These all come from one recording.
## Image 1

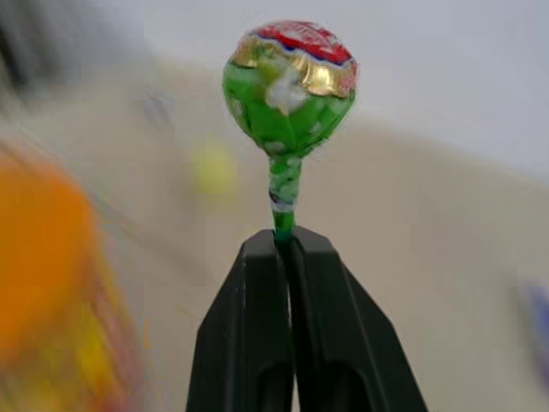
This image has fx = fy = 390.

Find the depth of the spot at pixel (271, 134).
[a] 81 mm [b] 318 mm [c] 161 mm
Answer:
[a]
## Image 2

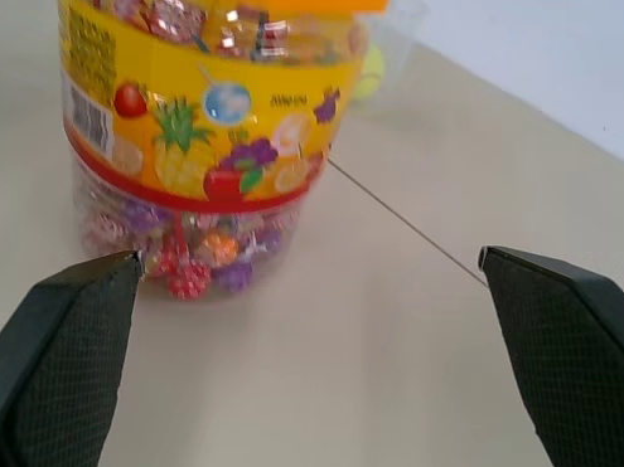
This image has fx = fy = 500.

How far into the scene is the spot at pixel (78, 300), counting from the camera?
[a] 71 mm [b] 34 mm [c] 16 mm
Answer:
[a]
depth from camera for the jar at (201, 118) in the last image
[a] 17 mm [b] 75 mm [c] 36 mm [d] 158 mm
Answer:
[d]
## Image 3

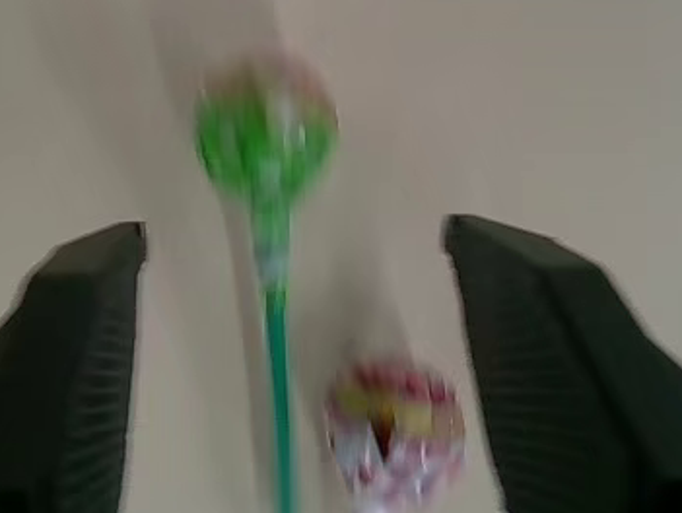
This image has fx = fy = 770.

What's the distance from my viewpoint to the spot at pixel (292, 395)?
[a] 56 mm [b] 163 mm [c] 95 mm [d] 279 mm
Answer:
[b]
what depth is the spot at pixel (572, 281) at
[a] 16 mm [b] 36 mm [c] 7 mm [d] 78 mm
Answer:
[d]
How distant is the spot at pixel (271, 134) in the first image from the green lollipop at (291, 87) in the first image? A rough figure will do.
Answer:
10 mm.
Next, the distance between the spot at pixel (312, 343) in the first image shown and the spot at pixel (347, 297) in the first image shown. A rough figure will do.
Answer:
11 mm.
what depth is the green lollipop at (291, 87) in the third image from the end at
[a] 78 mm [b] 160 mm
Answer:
[a]
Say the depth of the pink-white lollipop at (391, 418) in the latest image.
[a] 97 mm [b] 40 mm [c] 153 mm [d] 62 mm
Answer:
[c]
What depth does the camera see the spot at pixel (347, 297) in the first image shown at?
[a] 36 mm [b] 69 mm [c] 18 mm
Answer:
[b]
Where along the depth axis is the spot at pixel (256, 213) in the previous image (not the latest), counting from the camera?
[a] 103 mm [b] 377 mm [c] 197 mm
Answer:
[c]
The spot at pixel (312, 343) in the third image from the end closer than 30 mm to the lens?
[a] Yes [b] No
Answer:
[b]
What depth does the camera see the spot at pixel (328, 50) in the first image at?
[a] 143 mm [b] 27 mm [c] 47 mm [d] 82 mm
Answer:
[d]
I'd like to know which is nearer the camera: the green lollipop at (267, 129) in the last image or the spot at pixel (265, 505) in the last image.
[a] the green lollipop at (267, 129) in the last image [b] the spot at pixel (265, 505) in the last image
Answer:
[a]
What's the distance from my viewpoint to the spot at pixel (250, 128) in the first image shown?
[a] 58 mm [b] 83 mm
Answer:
[b]
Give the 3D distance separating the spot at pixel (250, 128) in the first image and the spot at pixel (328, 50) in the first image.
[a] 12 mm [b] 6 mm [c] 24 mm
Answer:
[c]
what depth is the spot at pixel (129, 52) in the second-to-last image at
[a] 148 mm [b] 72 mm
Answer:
[a]
